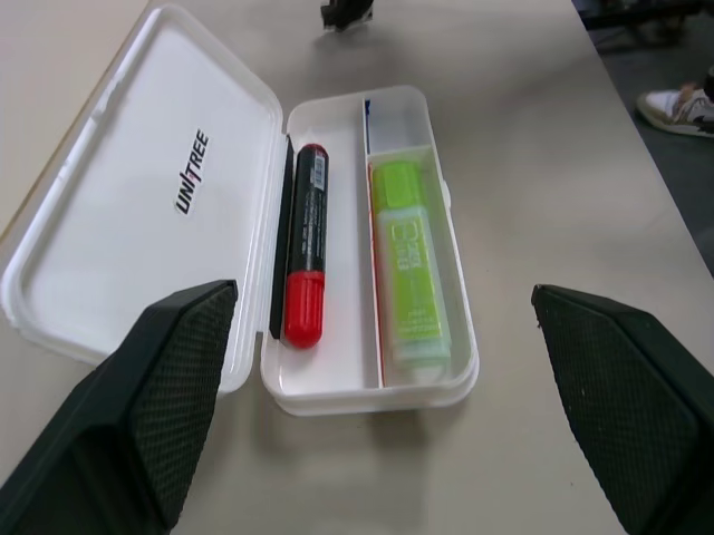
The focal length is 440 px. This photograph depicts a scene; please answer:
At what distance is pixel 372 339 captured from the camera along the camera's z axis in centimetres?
18.3

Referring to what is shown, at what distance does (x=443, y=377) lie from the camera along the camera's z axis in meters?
0.16

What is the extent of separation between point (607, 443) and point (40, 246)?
0.14 m

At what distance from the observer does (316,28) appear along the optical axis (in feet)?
1.21

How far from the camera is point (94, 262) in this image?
0.13 m

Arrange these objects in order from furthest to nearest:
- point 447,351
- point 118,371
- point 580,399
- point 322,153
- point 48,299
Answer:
point 322,153 → point 447,351 → point 48,299 → point 580,399 → point 118,371

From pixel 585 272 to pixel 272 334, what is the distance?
5.33 inches

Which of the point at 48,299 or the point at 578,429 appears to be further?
the point at 48,299

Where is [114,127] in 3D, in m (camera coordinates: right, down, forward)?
(-0.087, -0.051, 0.157)

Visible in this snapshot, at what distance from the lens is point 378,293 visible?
0.637 feet

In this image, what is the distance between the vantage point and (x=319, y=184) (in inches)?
8.96

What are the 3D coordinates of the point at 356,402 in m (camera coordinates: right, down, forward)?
(0.000, 0.048, 0.159)

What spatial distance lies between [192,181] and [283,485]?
0.412 feet

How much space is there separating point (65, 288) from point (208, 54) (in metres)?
0.16

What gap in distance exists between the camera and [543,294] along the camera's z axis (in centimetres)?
10.0

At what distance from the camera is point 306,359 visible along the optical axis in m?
0.18

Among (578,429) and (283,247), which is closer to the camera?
(578,429)

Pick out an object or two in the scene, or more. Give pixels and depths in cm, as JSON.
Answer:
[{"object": "lime-green highlighter", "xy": [411, 269], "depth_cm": 18.7}, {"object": "red marker", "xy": [302, 273], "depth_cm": 19.1}]
